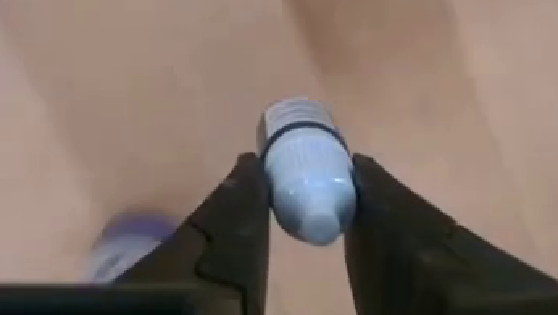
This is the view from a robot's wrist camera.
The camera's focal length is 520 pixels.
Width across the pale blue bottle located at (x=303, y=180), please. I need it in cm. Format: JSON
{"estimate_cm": 1.6}
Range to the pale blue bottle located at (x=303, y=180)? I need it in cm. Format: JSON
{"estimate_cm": 9.0}
